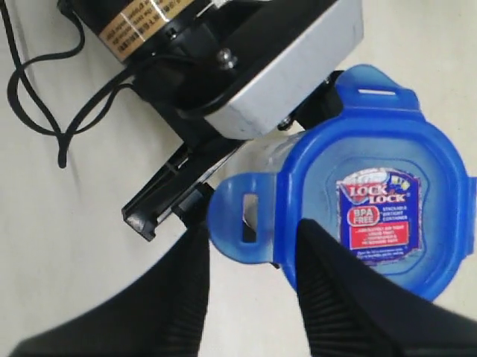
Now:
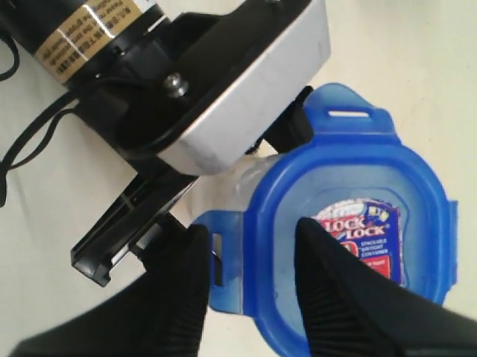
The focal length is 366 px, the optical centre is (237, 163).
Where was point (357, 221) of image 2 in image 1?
[380, 188]
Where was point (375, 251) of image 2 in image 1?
[395, 217]
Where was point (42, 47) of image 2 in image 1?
[107, 28]
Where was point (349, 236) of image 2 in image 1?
[371, 201]
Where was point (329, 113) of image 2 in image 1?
[359, 90]
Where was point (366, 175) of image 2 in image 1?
[390, 147]
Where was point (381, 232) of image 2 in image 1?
[402, 200]
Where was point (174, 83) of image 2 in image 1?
[225, 57]
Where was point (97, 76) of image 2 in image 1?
[153, 54]
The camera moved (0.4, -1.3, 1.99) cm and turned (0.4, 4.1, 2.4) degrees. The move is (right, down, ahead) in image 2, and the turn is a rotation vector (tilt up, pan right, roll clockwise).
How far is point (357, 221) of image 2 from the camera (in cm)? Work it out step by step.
Match in image 1: (380, 188)
Lens distortion: small
Without the rotation = (380, 188) rotated by (-0.4, -4.1, -2.4) degrees = (352, 185)
Shift in y = 185 − 221 = -36 px
Pixels from centre = 185 − 163 = 22 px
Depth = (focal length × move down − pixels from centre × move ahead) / shift = (366 × (-1.3) − 22 × 1.99) / (-36) = (-475.8 − 43.78) / (-36) = -519.58 / (-36) = 14.4 cm
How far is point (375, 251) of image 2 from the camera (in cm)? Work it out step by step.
Match in image 1: (395, 217)
Lens distortion: small
Without the rotation = (395, 217) rotated by (-0.4, -4.1, -2.4) degrees = (367, 212)
Shift in y = 212 − 251 = -39 px
Pixels from centre = 212 − 163 = 49 px
Depth = (focal length × move down − pixels from centre × move ahead) / shift = (366 × (-1.3) − 49 × 1.99) / (-39) = (-475.8 − 97.51) / (-39) = -573.31 / (-39) = 14.7 cm
